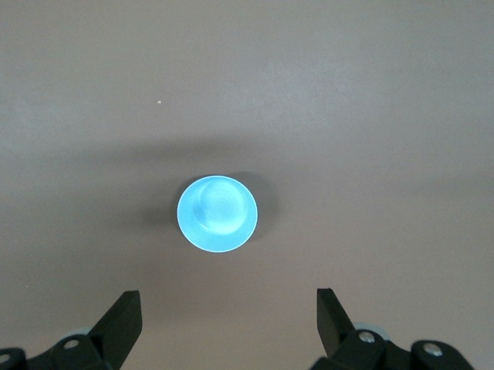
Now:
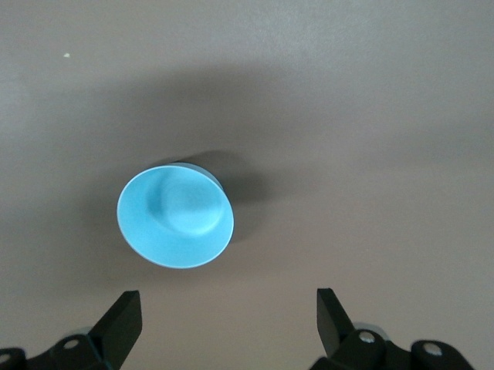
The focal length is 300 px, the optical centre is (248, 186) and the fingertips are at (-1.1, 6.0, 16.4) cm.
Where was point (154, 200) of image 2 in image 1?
[199, 205]
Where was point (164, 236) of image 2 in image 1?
[202, 231]
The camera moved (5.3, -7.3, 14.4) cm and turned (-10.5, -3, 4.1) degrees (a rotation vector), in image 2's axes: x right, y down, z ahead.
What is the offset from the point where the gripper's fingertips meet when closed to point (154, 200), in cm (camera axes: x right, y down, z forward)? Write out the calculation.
Match in image 1: (199, 205)
Lens distortion: small
Without the rotation = (199, 205) rotated by (10.5, 3, -4.1) degrees = (214, 153)
Disparity in x = 214 - 154 = 60 px
Pixels from centre = 214 - 248 = -34 px
Depth = (focal length · move right - pixels from centre · move ahead) / disparity = (300 · 5.3 - (-34) · 14.4) / 60 = (1590 - (-489.6)) / 60 = 2079.6 / 60 = 34.7 cm
Right of the camera = (x - centre x) · depth / focal length = (154 - 248) · 34.7 / 300 = -10.9 cm
Down from the camera = (y - centre y) · depth / focal length = (200 - 186) · 34.7 / 300 = 1.6 cm
From the fingertips = (right, down, depth) - fingertips = (-10.9, 1.6, 34.7) - (-1.1, 6.0, 16.4) = (-9.8, -4.4, 18.3) cm
Between the fingers? no
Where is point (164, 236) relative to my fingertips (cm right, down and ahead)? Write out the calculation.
Match in image 1: (202, 231)
Lens distortion: small
Without the rotation = (202, 231) rotated by (10.5, 3, -4.1) degrees = (220, 178)
Disparity in y = 178 - 236 = -58 px
Pixels from centre = 178 - 186 = -8 px
Depth = (focal length · move down - pixels from centre · move ahead) / disparity = (300 · (-7.3) - (-8) · 14.4) / (-58) = (-2190 - (-115.2)) / (-58) = -2074.8 / (-58) = 35.8 cm
Right of the camera = (x - centre x) · depth / focal length = (164 - 248) · 35.8 / 300 = -10.0 cm
Down from the camera = (y - centre y) · depth / focal length = (236 - 186) · 35.8 / 300 = 6.0 cm
From the fingertips = (right, down, depth) - fingertips = (-10.0, 6.0, 35.8) - (-1.1, 6.0, 16.4) = (-8.9, 0.0, 19.4) cm
Between the fingers? no
